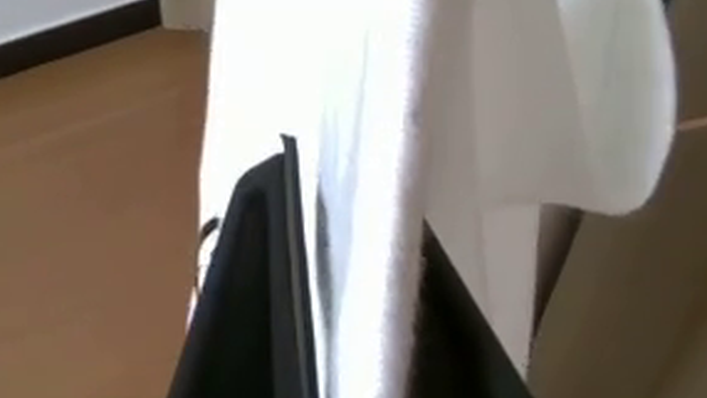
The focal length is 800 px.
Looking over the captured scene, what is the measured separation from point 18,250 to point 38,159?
0.833ft

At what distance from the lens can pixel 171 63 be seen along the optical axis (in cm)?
191.9

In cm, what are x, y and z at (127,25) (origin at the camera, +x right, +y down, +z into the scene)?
(-56.7, -43.3, 194.8)

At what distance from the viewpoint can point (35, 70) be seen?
1879mm

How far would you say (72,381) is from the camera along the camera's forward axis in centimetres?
134.8

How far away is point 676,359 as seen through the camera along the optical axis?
0.961 m

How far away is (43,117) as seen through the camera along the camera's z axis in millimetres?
1778

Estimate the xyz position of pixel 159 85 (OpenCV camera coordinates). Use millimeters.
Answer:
(-464, -270, 1863)

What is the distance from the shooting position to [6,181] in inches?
64.61

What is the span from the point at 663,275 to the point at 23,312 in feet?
3.616

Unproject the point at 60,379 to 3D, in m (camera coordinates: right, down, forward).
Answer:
(-0.517, 0.319, 1.346)

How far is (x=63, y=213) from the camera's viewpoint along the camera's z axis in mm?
1594

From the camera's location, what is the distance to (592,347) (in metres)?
1.074

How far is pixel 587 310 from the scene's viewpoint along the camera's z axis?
3.438ft

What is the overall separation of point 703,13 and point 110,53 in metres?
1.537
